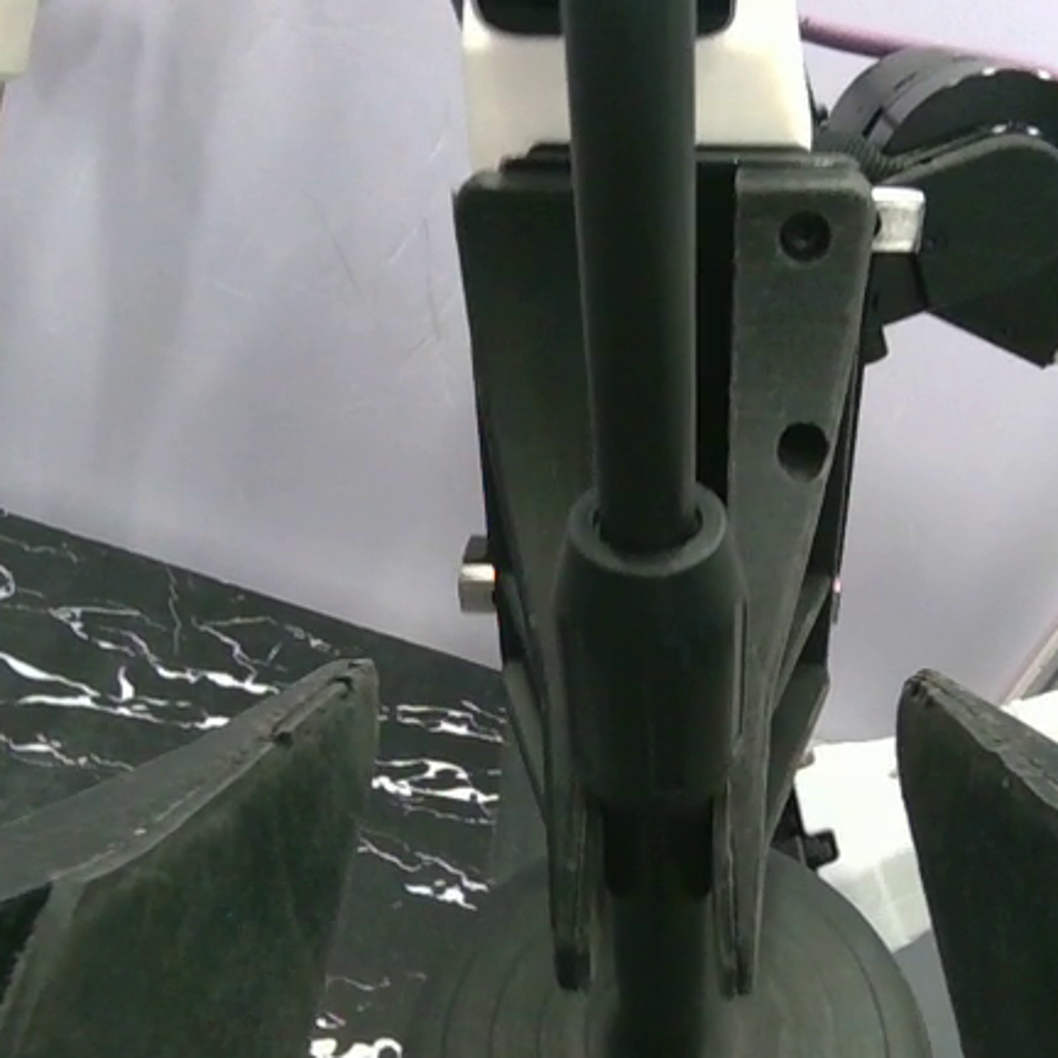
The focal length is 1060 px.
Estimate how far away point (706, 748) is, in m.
0.132
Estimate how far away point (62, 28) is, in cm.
47.9
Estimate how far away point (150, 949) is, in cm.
8.2
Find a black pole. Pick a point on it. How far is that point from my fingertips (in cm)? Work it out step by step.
Where the fingertips would meet: pixel (632, 687), depth ≈ 14.9 cm
Black pole: pixel (650, 500), depth ≈ 11.2 cm
Forward = object depth - fingertip depth = 11.2 - 14.9 = -3.7 cm
Right of the fingertips ≈ 0.2 cm
Down from the fingertips ≈ -2.4 cm
Total distance = √(forward² + right² + down²) = √((-3.7)² + 0.2² + (-2.4)²) = 4.4 cm
